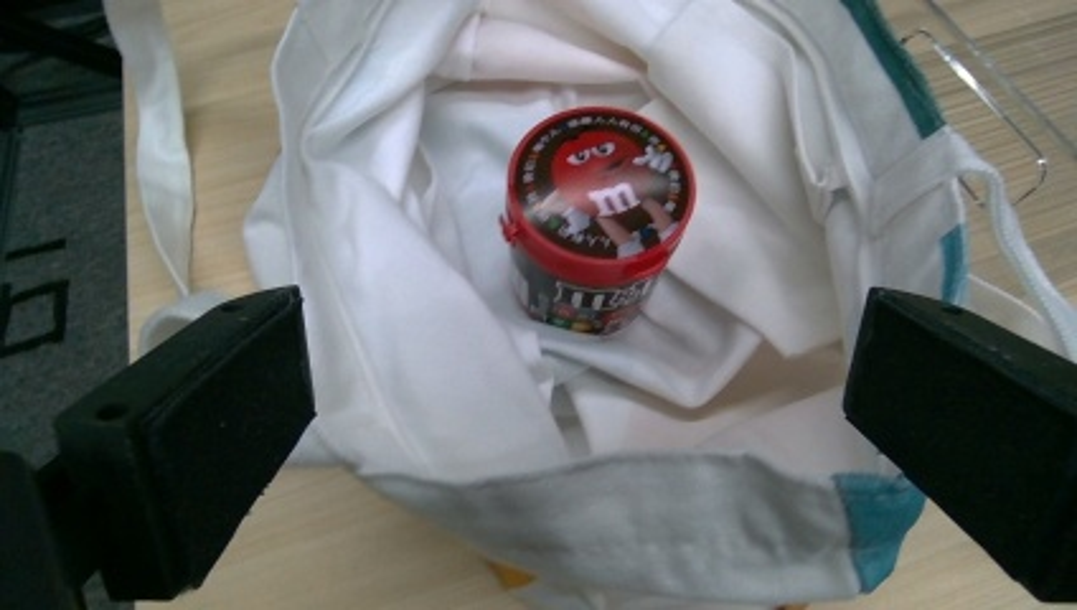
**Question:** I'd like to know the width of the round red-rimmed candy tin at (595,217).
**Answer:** 5.8cm

